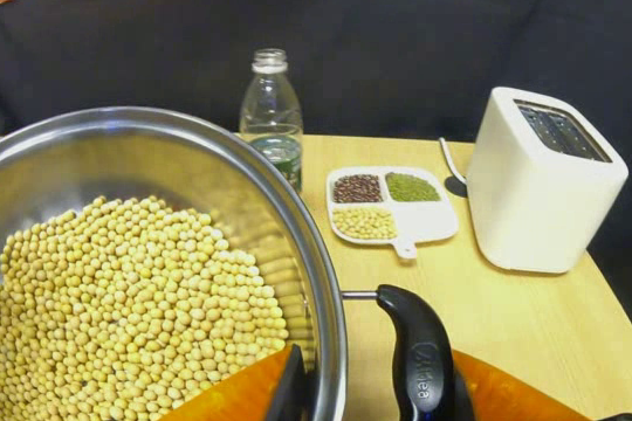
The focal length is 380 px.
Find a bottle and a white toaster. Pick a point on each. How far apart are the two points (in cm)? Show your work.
Bottle: pixel (269, 104), depth: about 31.9 cm
White toaster: pixel (544, 178), depth: about 31.5 cm
Offset across the image: about 25.6 cm
Depth offset = 31.9 - 31.5 = 0.4 cm
Distance = sqrt(offset across the image^2 + depth offset^2) = sqrt(25.6^2 + 0.4^2) = 25.6 cm
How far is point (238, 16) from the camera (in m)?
0.518
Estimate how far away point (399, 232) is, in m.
0.414
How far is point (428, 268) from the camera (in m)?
0.386
